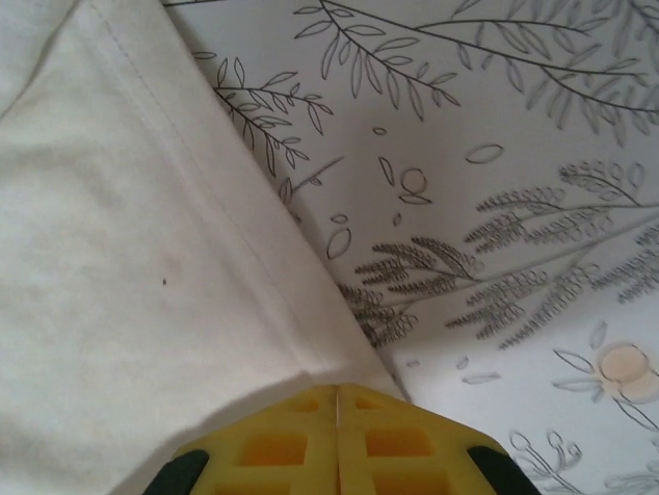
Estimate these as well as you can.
- camera distance: the point at (179, 436) less than the point at (368, 219)? (Y/N)
= N
- What's the range from the camera to the point at (431, 226), in cm?
= 9.6
- Estimate the true distance between the point at (504, 307) and the point at (368, 219). In cm, please.
= 3.9
- distance from camera to the point at (504, 307), in cm?
= 9.8
- Camera distance of the point at (290, 302), in cm?
= 10.6
- Need depth of the point at (46, 256) from the camera. In cm, please.
= 11.6
- Can you measure the point at (290, 302) to the point at (179, 436), in cm?
= 6.0
- distance from camera to the point at (184, 200), in cm?
= 10.1
